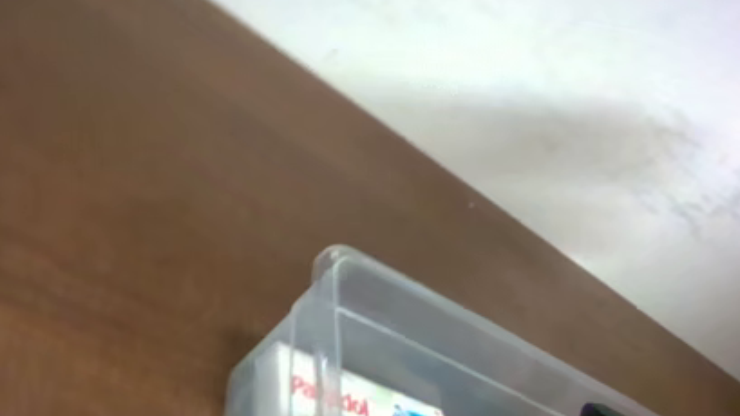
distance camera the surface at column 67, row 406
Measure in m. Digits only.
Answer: 0.234
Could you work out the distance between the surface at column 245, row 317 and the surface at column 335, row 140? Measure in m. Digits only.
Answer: 0.265
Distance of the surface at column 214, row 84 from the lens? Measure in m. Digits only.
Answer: 0.479
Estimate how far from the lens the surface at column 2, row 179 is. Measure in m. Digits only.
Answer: 0.281
